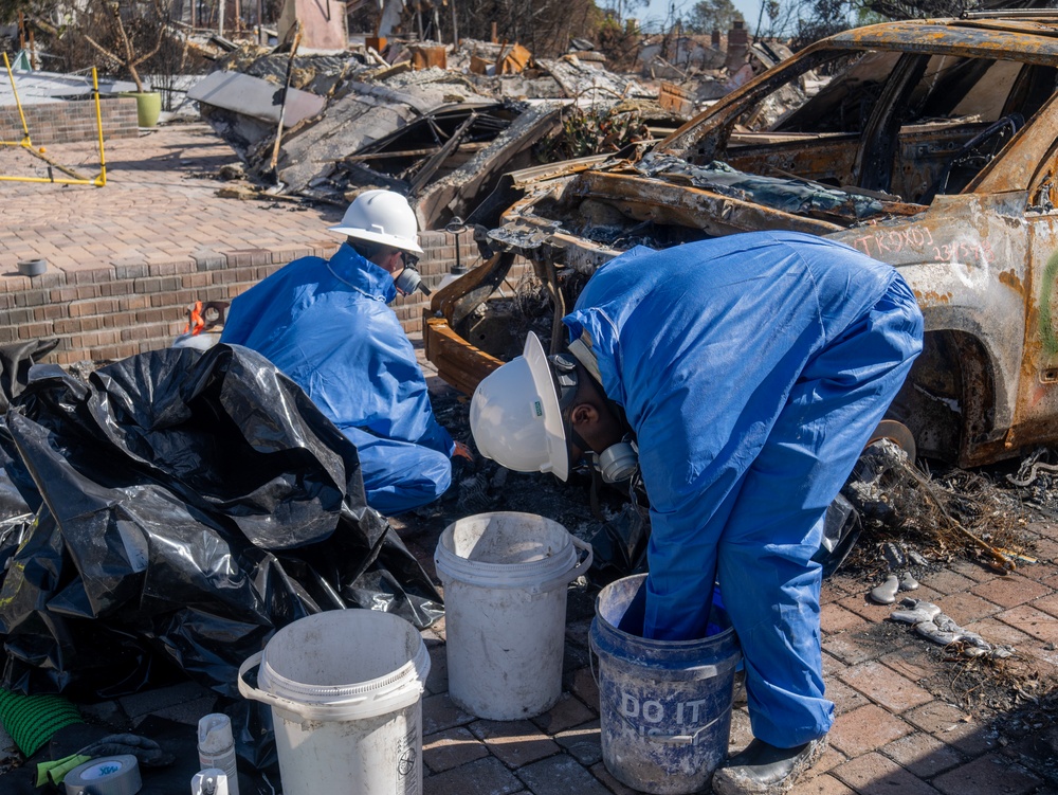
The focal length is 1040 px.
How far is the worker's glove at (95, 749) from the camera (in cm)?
280.5
